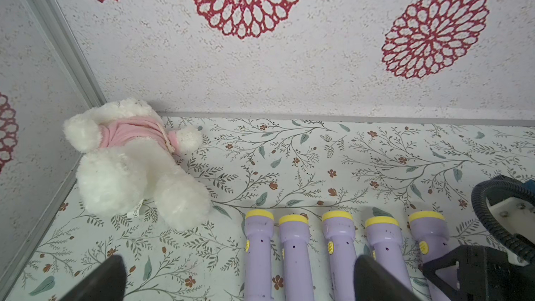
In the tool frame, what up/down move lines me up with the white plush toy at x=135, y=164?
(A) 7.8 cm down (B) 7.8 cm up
(A)
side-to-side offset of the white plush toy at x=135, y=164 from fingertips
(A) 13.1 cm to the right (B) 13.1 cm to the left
(B)
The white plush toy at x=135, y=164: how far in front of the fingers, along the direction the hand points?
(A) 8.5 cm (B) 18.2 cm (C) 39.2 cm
(B)
